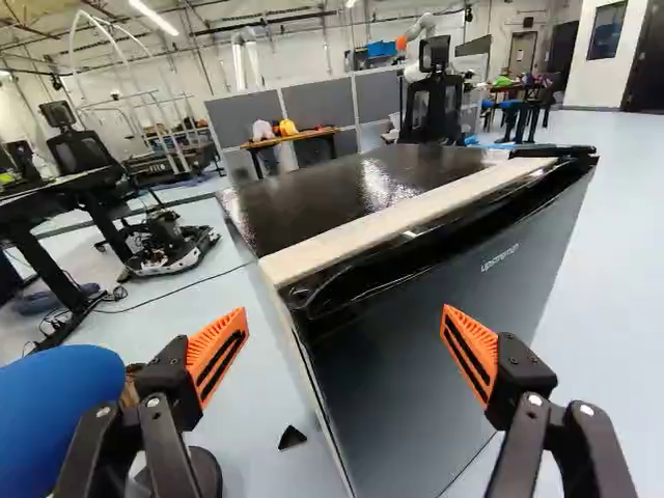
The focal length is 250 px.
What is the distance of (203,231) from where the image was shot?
219.2 centimetres

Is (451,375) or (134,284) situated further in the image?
(134,284)

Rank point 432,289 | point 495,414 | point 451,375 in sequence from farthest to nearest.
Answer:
point 451,375, point 432,289, point 495,414

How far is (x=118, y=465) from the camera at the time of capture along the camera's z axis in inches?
3.85

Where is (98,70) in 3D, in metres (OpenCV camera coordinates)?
(-4.330, -3.353, 4.170)

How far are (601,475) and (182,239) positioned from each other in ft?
7.836

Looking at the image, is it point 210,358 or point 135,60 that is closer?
point 210,358

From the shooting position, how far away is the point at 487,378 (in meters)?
0.123

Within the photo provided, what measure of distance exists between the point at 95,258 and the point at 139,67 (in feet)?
13.916

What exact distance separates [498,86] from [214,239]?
5503 millimetres

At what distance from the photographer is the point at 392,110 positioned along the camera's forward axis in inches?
121.70

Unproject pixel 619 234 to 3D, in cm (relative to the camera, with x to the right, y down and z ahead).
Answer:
(172.9, -15.4, 150.0)

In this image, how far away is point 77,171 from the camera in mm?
1689

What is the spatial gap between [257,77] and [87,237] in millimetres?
2782

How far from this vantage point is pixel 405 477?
420 mm

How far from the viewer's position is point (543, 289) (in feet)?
1.377

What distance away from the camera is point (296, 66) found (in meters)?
5.397

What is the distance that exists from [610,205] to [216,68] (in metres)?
6.410

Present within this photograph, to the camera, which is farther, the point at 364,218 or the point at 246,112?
the point at 246,112

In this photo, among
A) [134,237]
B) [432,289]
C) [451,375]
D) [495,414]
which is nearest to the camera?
[495,414]

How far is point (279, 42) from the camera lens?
5058 mm

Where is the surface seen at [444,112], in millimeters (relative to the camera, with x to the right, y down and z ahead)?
(689, -997, 1670)

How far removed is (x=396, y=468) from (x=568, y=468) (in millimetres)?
366
